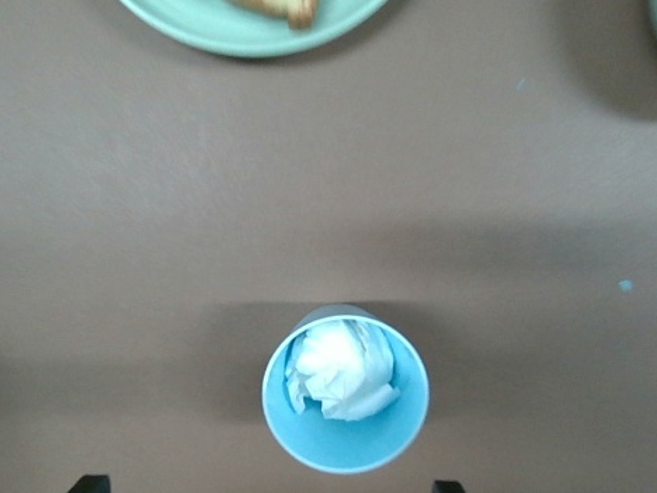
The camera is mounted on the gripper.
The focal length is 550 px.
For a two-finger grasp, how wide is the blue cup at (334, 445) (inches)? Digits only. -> 3.3
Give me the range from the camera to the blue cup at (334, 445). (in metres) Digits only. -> 0.277
